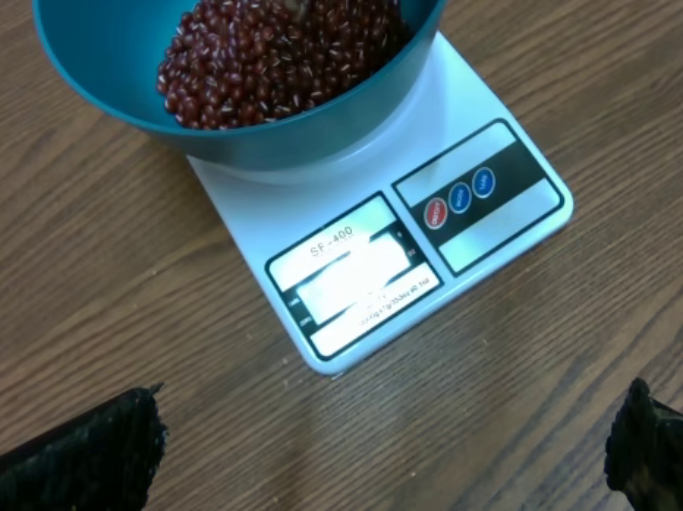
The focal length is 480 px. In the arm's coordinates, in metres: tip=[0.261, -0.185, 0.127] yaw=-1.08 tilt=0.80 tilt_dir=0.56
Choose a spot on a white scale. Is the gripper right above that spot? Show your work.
White scale: at (374, 230)
Spot straight below the gripper: (412, 418)
Gap right in the picture ≈ -0.018 m
Gap up in the picture ≈ 0.087 m
Picture right, in the arm's axes = (cos(yaw), sin(yaw)) = (cos(-1.08), sin(-1.08)) = (0.471, -0.882)
Picture up, in the arm's axes = (-sin(yaw), cos(yaw)) = (0.882, 0.471)
Move = gap right × picture right + gap up × picture up = -0.018 × (0.471, -0.882) + 0.087 × (0.882, 0.471) = (0.068, 0.057) m
Goal = tip + move = (0.261, -0.185) + (0.068, 0.057) = (0.329, -0.128) m
Distance to move = √(0.068² + 0.057²) = 0.089 m
Lined up (within 0.02 m)? 0.089 ≥ 0.02, so no
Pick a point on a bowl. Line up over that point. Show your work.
Bowl: at (107, 22)
Spot straight below the gripper: (412, 418)
Gap right in the picture ≈ -0.134 m
Gap up in the picture ≈ 0.167 m
Picture right, in the arm's axes = (cos(yaw), sin(yaw)) = (cos(-1.08), sin(-1.08)) = (0.471, -0.882)
Picture up, in the arm's axes = (-sin(yaw), cos(yaw)) = (0.882, 0.471)
Move = gap right × picture right + gap up × picture up = -0.134 × (0.471, -0.882) + 0.167 × (0.882, 0.471) = (0.084, 0.197) m
Goal = tip + move = (0.261, -0.185) + (0.084, 0.197) = (0.345, 0.012) m
Distance to move = √(0.084² + 0.197²) = 0.214 m
Lined up already (within 0.02 m)? 0.214 ≥ 0.02, so no
